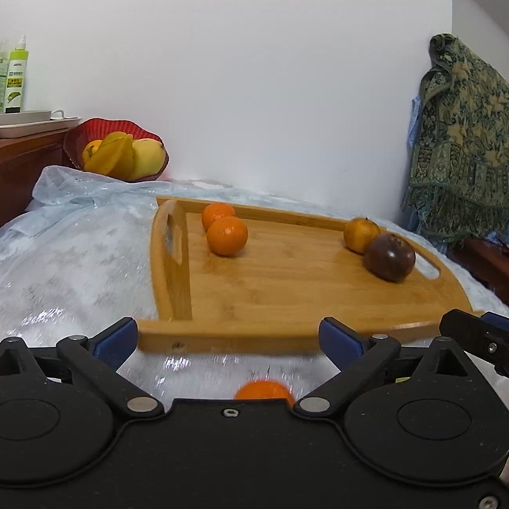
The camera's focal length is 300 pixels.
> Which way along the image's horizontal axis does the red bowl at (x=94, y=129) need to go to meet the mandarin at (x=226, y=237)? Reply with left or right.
right
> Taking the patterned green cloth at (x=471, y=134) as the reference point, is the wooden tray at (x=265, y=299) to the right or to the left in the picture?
left
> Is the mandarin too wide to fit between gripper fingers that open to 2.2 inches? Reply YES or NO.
NO
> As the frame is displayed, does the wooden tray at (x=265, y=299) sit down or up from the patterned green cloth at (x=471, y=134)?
down
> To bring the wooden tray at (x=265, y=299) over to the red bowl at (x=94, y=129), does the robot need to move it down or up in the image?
up
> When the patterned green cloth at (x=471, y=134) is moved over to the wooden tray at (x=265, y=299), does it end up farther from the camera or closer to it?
closer
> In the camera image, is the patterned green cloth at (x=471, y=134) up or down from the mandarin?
up
